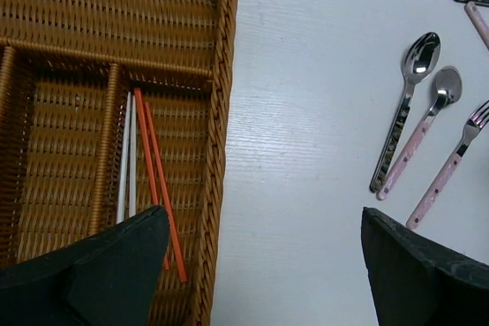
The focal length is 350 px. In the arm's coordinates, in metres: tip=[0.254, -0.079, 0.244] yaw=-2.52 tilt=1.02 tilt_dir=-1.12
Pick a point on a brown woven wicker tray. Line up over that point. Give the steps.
Brown woven wicker tray: pixel (221, 137)
Spot straight below the gripper: (221, 214)
Offset right in the image ≈ -0.001 m
Offset up in the image ≈ 0.071 m
Image right, in the arm's axes = (cos(yaw), sin(yaw)) = (cos(-2.52), sin(-2.52)) = (-0.813, -0.582)
Image up, in the arm's axes = (-sin(yaw), cos(yaw)) = (0.582, -0.813)
Move = offset right × image right + offset up × image up = -0.001 × (-0.813, -0.582) + 0.071 × (0.582, -0.813) = (0.042, -0.057) m
Goal = tip + move = (0.254, -0.079) + (0.042, -0.057) = (0.296, -0.136) m
Length of the move = √(0.042² + (-0.057)²) = 0.071 m
Lined up before moving (within 0.02 m)? 0.071 ≥ 0.02, so no
